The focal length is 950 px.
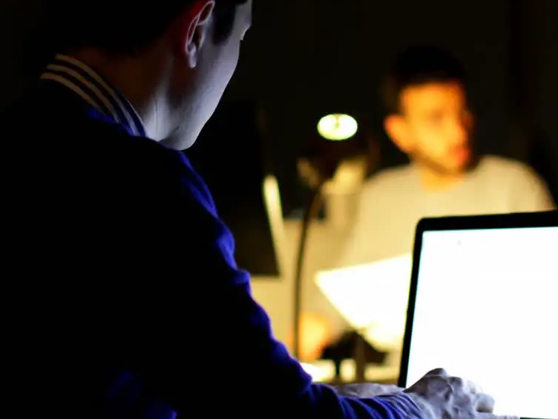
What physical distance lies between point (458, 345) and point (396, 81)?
1.61 meters

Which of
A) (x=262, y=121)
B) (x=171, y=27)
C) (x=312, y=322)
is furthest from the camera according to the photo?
(x=312, y=322)

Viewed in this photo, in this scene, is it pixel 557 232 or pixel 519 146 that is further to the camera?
pixel 519 146

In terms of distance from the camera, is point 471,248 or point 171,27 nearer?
point 171,27

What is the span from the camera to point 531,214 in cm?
120

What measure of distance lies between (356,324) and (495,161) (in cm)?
104

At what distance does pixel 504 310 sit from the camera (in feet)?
3.90

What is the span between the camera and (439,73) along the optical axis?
2645 mm

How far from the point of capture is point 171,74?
3.35 ft

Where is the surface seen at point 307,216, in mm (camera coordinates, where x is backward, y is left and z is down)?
(-2150, -64, 16)

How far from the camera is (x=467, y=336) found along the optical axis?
122cm

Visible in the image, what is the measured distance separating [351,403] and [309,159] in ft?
4.39

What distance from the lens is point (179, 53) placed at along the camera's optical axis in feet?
3.33

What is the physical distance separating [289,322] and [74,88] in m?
1.56

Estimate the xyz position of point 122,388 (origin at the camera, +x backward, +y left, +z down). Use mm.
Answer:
(-872, 143, 163)

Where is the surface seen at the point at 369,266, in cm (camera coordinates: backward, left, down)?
(-191, -18, 11)

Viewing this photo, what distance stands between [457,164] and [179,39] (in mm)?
1899

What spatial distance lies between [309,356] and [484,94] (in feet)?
10.7

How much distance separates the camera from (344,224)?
2897 mm

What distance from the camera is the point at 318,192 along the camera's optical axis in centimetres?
218

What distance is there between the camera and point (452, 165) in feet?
9.19

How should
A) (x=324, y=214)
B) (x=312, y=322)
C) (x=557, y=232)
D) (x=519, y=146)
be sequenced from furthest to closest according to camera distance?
(x=519, y=146)
(x=324, y=214)
(x=312, y=322)
(x=557, y=232)

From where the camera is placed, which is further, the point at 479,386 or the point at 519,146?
the point at 519,146
